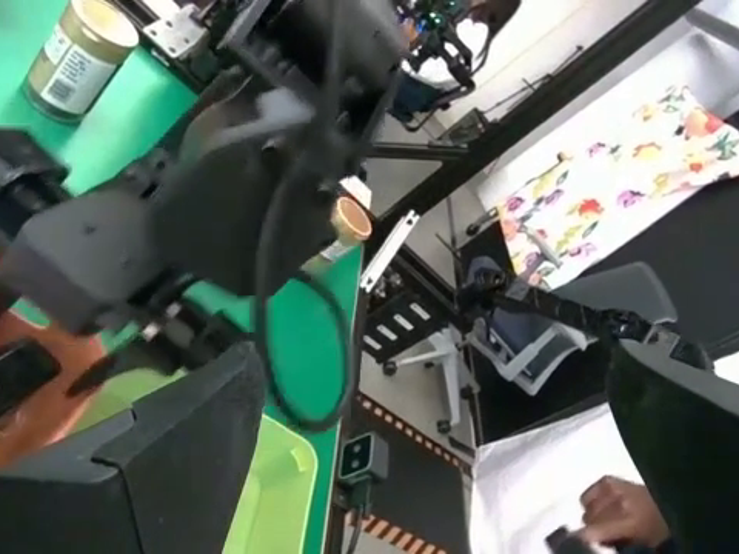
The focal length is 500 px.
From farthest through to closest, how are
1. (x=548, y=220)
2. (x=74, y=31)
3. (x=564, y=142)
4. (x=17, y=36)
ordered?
(x=564, y=142), (x=548, y=220), (x=17, y=36), (x=74, y=31)

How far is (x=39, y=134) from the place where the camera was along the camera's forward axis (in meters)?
0.48

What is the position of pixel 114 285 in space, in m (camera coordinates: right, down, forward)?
(-0.106, 0.004, 0.212)

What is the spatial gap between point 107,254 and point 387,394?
6.744 ft

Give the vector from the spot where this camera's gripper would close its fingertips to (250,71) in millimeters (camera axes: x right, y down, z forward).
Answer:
(-65, -107, 103)

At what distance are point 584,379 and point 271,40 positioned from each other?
7.787 ft

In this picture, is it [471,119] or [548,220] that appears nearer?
[548,220]

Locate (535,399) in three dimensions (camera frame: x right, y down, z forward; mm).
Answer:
(834, 615, 2461)

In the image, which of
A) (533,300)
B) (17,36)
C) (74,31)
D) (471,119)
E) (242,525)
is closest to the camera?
(242,525)

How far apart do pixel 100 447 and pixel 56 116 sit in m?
0.55

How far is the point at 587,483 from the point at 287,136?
7.182 ft

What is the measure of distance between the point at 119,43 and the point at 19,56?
13.8 cm

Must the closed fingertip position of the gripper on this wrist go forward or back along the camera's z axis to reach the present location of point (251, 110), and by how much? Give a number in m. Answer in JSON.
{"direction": "forward", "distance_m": 0.078}

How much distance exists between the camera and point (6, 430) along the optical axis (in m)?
0.31

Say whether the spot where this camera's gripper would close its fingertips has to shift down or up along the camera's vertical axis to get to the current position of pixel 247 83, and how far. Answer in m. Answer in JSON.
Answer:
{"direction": "up", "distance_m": 0.101}

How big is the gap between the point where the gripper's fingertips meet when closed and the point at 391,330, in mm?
876

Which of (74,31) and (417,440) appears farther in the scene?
(417,440)

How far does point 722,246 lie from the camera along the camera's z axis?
2313mm

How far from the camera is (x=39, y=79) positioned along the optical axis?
48.1cm

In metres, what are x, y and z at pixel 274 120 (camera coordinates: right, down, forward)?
(-0.033, -0.055, 0.178)

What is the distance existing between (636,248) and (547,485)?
1.38 metres

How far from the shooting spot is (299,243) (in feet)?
0.66

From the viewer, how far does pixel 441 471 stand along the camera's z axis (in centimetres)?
218.4

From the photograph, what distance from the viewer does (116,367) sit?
0.919 ft

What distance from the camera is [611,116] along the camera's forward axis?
350.9 centimetres

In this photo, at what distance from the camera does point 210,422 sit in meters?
0.08

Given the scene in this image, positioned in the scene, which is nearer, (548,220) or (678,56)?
(548,220)
